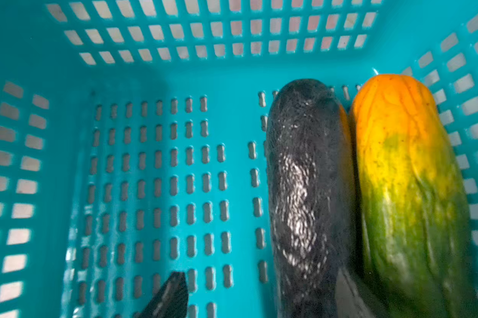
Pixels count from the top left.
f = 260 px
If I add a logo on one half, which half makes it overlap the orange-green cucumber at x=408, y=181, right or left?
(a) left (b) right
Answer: b
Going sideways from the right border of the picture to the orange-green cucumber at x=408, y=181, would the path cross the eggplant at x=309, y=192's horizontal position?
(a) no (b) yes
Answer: a
